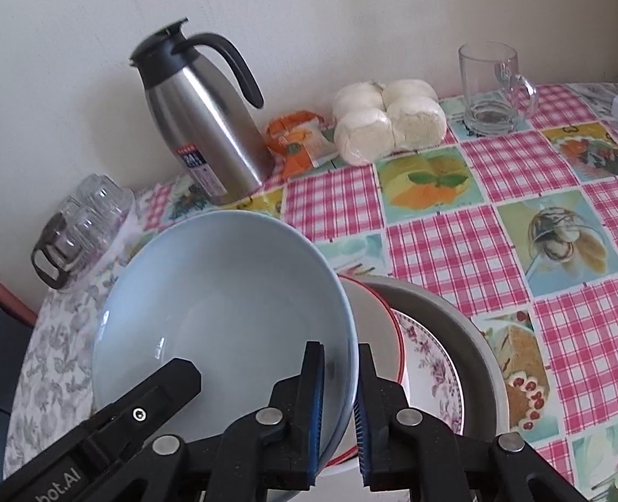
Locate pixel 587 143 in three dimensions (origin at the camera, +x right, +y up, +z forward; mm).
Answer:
(374, 153, 320)

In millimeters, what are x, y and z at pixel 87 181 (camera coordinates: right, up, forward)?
(-494, 157, 617)

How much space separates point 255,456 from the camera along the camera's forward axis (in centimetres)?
6.3

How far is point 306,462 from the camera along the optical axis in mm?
64

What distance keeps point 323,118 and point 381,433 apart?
1.645 ft

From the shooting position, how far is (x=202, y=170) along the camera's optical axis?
0.45m

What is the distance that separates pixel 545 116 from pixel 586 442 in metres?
0.44

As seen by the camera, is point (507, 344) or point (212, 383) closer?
point (212, 383)

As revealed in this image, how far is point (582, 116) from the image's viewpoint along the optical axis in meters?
0.35

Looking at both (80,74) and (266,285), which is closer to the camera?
(266,285)

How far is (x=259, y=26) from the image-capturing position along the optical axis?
444 mm

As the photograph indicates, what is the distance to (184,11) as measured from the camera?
0.41m

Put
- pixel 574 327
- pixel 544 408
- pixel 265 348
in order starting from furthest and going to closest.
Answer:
pixel 574 327 > pixel 544 408 > pixel 265 348

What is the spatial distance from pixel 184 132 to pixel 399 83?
0.978 feet

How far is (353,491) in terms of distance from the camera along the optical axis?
18.2 cm

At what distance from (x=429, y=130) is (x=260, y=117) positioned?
314 millimetres

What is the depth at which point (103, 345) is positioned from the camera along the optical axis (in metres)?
0.14

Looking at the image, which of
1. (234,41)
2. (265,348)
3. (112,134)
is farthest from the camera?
(112,134)

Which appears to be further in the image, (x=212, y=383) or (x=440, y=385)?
(x=440, y=385)

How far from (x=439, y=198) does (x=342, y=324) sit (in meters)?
0.29

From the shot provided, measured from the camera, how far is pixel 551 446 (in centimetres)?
17.1

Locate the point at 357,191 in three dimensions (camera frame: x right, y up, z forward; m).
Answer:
(0.059, 0.075, 0.410)

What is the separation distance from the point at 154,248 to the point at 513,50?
17.77 inches
